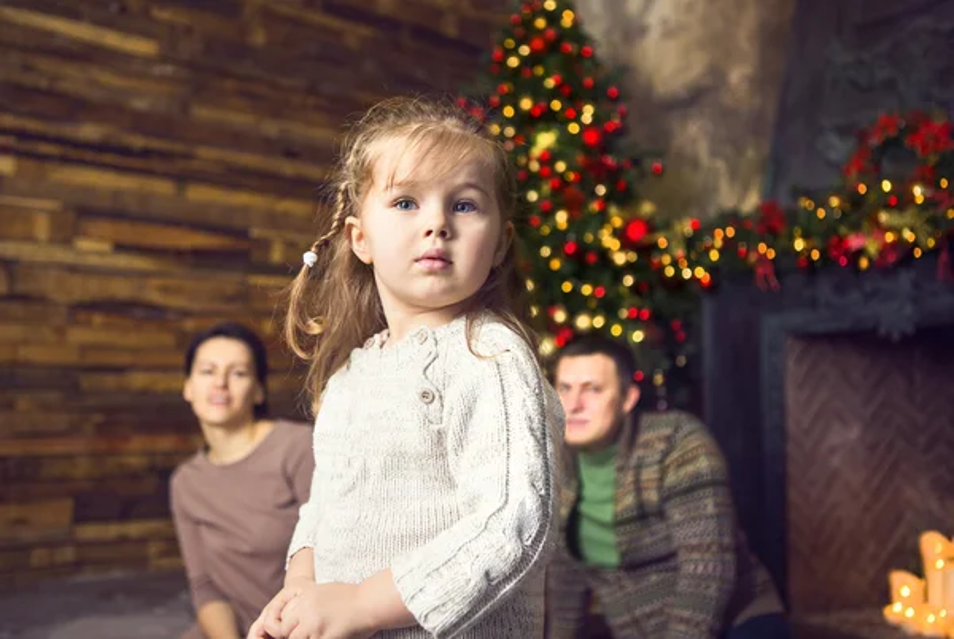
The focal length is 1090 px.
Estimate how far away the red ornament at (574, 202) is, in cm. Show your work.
Opposite edges: (573, 185), (573, 215)
Real span ≈ 15.2 cm
Apparent span = 215 - 185 = 30 px
Distance from the camera = focal length · real span / apparent span = 1090 · 15.2 / 30 = 552.3 cm
